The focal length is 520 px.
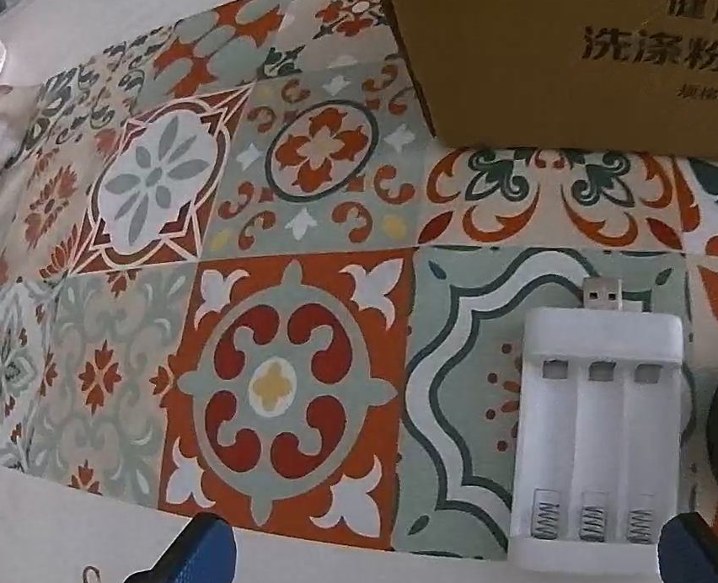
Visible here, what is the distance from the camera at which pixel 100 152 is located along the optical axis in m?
0.275

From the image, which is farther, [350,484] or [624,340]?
[350,484]

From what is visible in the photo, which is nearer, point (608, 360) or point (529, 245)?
point (608, 360)

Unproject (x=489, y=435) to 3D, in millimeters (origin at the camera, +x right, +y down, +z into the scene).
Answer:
(39, 43, 147)

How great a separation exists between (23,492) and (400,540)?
0.640 feet

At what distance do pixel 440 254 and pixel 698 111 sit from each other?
0.100m

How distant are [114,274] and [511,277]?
17.9 centimetres

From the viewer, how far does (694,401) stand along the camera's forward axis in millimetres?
129

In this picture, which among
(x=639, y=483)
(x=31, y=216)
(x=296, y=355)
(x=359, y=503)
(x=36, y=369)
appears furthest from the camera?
(x=31, y=216)

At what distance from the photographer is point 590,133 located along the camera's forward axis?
16.0cm

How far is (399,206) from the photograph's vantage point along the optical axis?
189 millimetres

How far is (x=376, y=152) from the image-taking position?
0.202m

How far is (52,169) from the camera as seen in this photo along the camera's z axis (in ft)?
0.962

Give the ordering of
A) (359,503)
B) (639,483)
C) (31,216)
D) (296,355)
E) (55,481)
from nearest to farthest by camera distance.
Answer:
(639,483)
(359,503)
(296,355)
(55,481)
(31,216)

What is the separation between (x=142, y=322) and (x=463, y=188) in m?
0.141

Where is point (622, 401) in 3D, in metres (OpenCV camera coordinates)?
(0.074, 0.030, 0.130)

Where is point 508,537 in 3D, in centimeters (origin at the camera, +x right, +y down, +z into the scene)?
(3.9, 6.6, 12.4)

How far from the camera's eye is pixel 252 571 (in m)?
0.155

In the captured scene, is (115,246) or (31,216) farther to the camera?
(31,216)

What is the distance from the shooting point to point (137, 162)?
255 millimetres

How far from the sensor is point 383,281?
0.178m

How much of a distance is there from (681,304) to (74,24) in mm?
538

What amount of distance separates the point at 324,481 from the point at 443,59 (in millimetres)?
136
